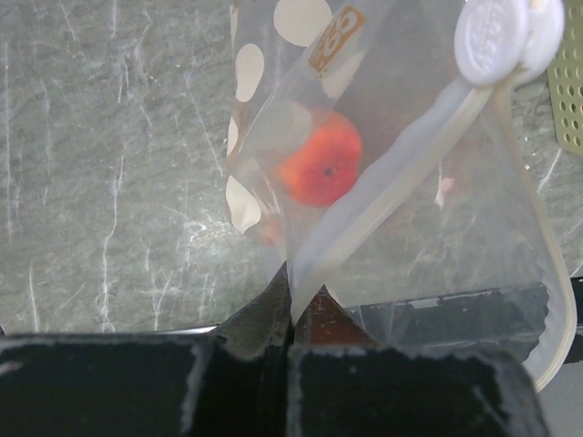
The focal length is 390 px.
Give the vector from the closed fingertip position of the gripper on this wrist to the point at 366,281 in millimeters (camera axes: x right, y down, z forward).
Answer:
(78, 51, 275)

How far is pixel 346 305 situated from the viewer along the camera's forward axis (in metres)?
0.437

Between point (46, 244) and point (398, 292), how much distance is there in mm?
379

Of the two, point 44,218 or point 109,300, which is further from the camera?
point 109,300

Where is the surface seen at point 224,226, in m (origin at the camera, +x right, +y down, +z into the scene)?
(-0.068, 0.008, 0.409)

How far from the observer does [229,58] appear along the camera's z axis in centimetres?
35.2

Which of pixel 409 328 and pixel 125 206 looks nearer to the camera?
pixel 125 206

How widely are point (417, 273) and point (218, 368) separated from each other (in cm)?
40.6

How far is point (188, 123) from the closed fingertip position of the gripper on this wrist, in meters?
0.268

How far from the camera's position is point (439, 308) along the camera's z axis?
42.8cm

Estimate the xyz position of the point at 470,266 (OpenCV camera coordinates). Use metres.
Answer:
(0.192, 0.051, 0.408)

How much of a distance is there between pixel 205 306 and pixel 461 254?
28.5 centimetres

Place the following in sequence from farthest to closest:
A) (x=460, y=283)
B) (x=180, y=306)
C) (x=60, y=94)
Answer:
(x=180, y=306) > (x=460, y=283) > (x=60, y=94)

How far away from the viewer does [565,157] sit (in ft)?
1.199

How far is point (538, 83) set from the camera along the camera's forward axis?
1.130 ft

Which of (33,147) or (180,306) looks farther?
(180,306)

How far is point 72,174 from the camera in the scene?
39.8cm

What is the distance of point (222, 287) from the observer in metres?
0.436

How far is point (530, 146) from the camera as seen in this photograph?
362 millimetres

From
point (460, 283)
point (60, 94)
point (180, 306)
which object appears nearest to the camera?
point (60, 94)

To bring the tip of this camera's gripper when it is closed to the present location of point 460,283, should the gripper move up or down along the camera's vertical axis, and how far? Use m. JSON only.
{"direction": "down", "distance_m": 0.053}

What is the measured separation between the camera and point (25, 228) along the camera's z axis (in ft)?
1.385

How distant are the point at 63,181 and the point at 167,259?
125 millimetres

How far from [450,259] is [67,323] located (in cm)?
43.5

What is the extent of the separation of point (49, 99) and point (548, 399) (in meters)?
0.649

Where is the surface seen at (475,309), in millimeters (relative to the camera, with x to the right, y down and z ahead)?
(207, 102, 424)

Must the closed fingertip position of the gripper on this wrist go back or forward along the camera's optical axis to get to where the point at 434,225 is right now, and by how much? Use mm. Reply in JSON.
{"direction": "forward", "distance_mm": 247}
